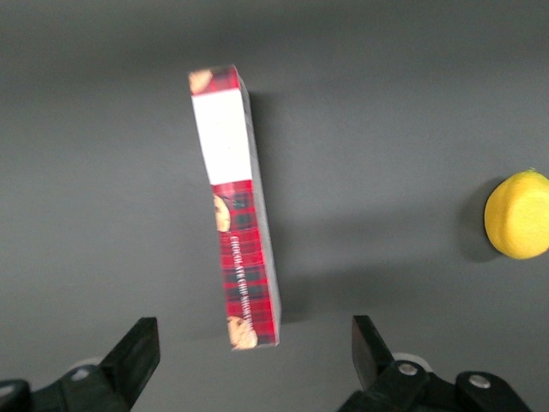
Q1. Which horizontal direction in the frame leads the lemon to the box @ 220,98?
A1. left

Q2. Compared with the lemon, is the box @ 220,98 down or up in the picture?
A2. up

